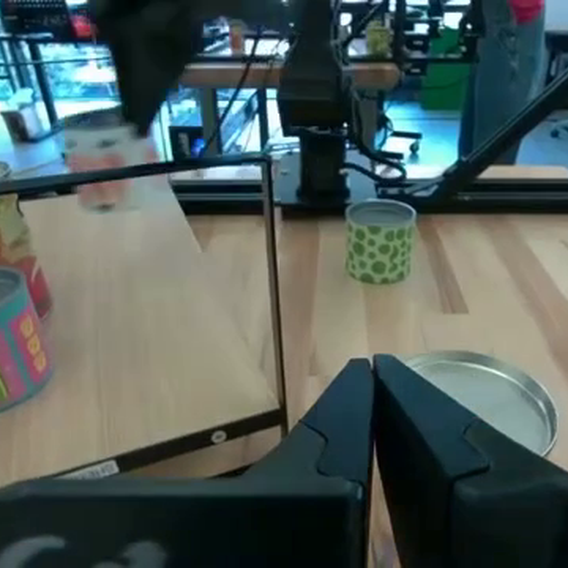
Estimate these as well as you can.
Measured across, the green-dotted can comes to 6.1 cm.
